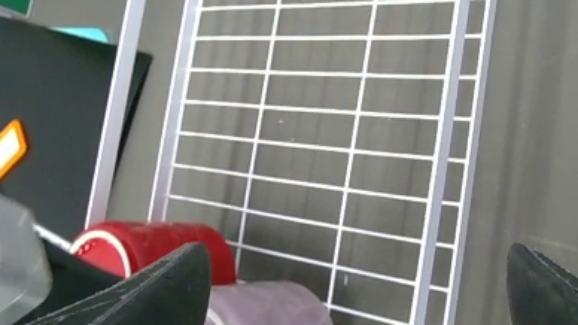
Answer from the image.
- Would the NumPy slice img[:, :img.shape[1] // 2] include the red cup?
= yes
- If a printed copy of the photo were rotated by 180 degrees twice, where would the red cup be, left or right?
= left
